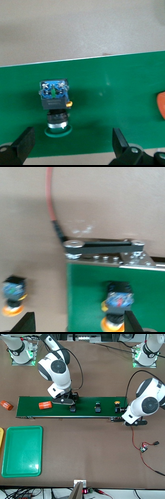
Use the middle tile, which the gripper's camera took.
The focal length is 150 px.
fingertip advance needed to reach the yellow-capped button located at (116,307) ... 6 cm
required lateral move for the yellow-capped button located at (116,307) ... right
